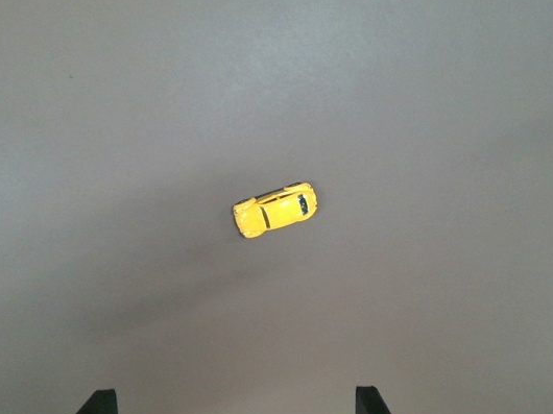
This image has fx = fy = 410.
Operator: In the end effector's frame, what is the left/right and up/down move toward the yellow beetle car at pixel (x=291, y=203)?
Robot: 4.6 centimeters right and 7.3 centimeters up
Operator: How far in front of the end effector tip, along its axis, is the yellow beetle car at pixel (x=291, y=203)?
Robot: approximately 34.2 centimeters
